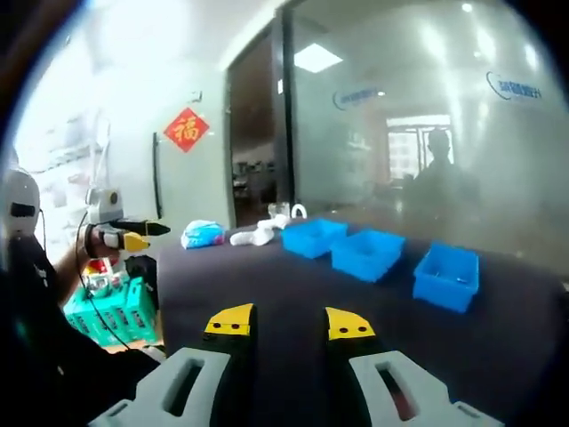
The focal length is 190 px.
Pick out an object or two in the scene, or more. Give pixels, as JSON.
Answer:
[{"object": "green crate", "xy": [111, 311]}]

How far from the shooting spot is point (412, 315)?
0.710 ft

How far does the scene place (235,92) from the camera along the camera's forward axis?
142.1 cm

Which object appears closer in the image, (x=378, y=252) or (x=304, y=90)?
(x=378, y=252)

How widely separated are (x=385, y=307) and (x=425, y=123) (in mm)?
557

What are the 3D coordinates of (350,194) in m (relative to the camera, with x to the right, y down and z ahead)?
(0.229, -0.105, 0.741)

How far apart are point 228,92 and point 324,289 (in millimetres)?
1942

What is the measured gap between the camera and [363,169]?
2.202 feet

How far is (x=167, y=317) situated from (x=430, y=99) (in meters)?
0.862

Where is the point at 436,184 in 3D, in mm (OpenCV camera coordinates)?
(448, -112, 463)

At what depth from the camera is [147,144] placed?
1.199 metres

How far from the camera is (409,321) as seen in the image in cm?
20.6

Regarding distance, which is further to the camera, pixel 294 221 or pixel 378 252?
pixel 294 221

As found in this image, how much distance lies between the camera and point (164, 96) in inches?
45.62

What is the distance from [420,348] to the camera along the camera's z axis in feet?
0.505

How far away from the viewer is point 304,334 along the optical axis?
21.8 cm

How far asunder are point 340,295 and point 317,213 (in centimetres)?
63.2

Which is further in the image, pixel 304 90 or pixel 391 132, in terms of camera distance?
pixel 304 90
